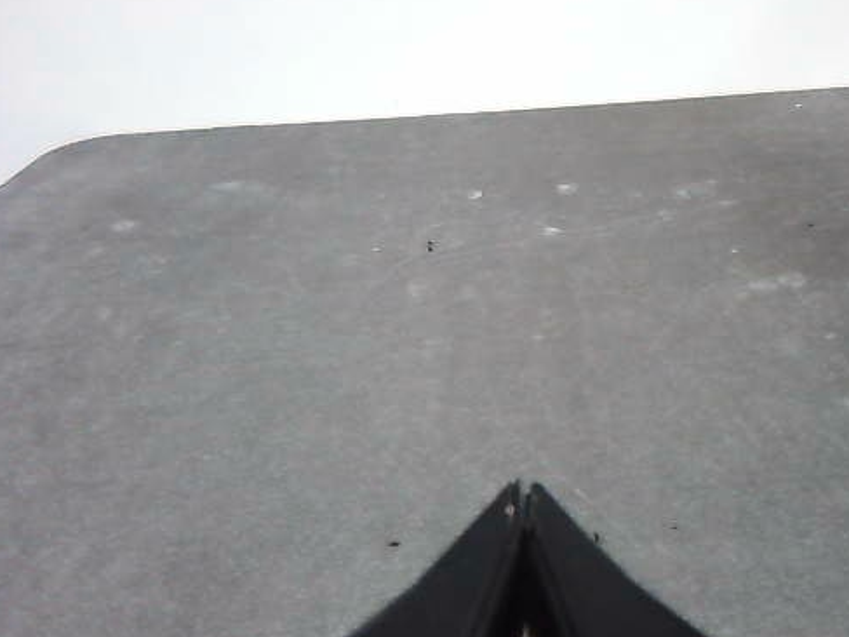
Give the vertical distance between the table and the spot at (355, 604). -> It's 0 millimeters up.
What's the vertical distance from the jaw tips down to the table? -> I'd estimate 107 millimeters.
